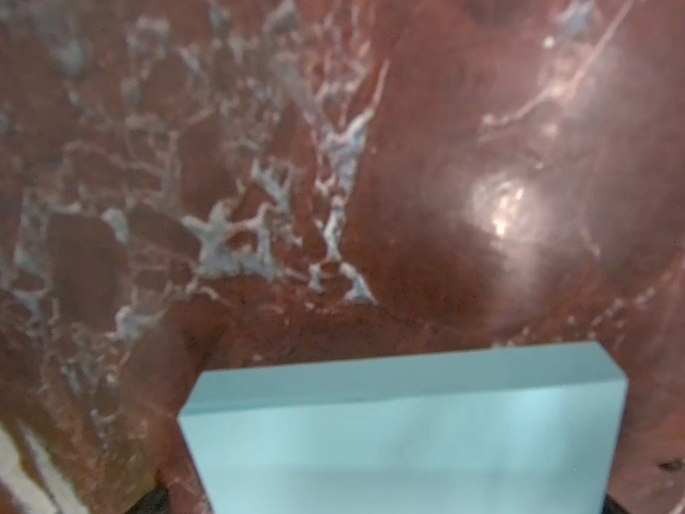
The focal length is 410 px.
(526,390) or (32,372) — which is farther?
(32,372)

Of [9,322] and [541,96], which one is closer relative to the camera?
[541,96]

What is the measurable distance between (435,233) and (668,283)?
43mm

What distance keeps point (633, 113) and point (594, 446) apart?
52 mm

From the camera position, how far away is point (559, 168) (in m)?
0.06

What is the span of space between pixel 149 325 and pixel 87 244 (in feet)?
0.06

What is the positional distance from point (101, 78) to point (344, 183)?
0.04 metres

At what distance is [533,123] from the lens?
0.06m

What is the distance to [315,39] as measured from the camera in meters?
0.06

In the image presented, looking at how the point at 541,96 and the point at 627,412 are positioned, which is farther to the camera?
the point at 627,412

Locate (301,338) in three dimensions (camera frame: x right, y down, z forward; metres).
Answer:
(-0.008, 0.015, 0.078)

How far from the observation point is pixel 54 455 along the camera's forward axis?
0.306 ft

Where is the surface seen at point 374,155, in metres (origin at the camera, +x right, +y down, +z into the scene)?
(0.005, -0.015, 0.064)

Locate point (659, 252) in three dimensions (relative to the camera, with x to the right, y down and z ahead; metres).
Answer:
(0.055, -0.001, 0.066)

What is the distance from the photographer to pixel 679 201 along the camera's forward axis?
0.06m

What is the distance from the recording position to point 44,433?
9.1cm

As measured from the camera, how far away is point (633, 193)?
6.3cm

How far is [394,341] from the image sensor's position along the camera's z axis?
0.251ft

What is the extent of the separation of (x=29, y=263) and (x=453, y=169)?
7.5 centimetres

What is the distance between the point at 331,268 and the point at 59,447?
0.241ft

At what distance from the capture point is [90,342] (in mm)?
81
